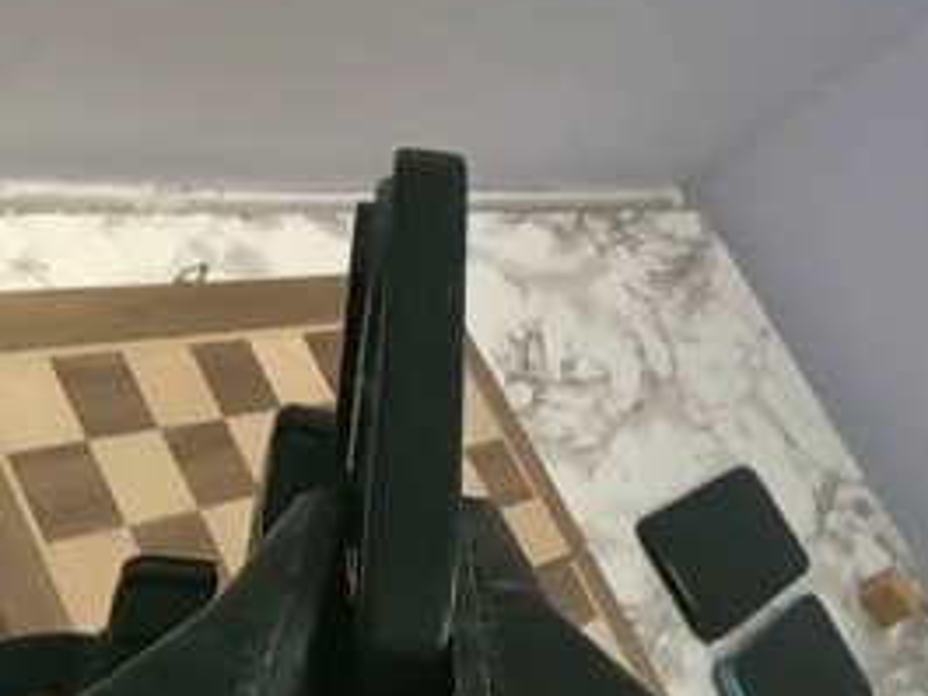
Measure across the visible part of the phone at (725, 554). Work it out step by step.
Actual span ≈ 7.0 cm
Endpoints: (689, 495), (759, 608)
Span in pixels = √((759 - 689)² + (608 - 495)²) = 133 px
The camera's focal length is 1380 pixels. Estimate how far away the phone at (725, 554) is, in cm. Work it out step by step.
Depth = focal length × actual span / span in pixels = 1380 × 7.0 / 133 = 72.6 cm
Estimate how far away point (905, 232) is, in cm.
95.6
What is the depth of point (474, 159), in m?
0.731
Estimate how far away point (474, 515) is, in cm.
13.7
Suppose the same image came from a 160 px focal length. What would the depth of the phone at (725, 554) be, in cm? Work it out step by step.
Depth = focal length × actual span / span in pixels = 160 × 7.0 / 133 = 8.4 cm
